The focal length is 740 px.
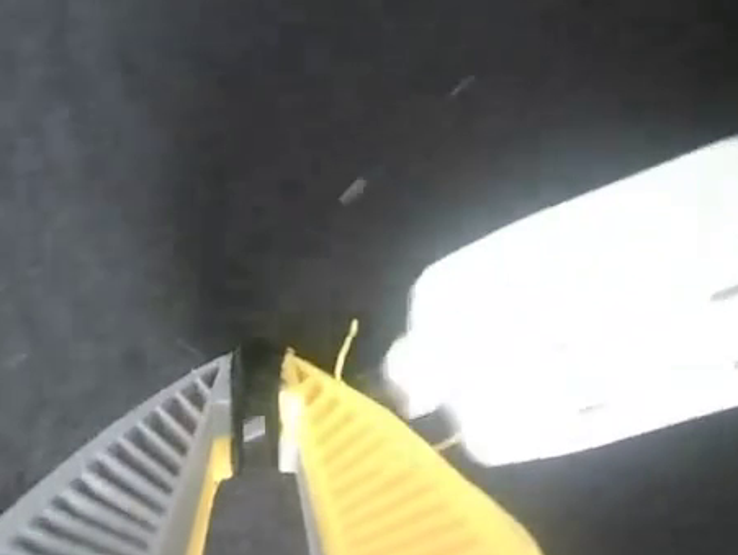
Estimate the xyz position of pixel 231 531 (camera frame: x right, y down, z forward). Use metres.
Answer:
(-0.026, 0.048, 0.140)

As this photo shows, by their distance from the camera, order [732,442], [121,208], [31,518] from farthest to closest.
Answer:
[732,442] → [121,208] → [31,518]

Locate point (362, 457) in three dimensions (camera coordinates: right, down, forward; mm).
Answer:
(-1, 24, 99)

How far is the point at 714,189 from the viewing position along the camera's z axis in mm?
106

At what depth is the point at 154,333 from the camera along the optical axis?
0.115m

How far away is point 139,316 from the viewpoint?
4.45 inches

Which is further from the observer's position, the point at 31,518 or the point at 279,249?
the point at 279,249

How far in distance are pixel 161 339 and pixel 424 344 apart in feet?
0.136

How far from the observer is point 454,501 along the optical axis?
91 millimetres

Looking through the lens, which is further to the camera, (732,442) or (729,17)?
(732,442)

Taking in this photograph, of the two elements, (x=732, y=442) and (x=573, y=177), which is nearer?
(x=573, y=177)

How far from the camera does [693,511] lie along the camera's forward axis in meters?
0.149

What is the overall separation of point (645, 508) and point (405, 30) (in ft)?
0.338

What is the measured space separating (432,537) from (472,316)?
3.6cm

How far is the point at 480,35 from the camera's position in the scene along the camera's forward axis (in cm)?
9.9

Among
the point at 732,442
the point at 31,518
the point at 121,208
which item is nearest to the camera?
the point at 31,518

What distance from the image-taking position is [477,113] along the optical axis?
4.09 inches

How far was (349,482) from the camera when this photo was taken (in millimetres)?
95

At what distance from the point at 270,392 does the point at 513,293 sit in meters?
0.042

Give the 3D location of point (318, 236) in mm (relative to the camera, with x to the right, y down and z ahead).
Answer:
(-8, -6, 111)

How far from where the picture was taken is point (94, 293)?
110mm

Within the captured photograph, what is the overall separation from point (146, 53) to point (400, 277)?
49 millimetres

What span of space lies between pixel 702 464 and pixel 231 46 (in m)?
0.112
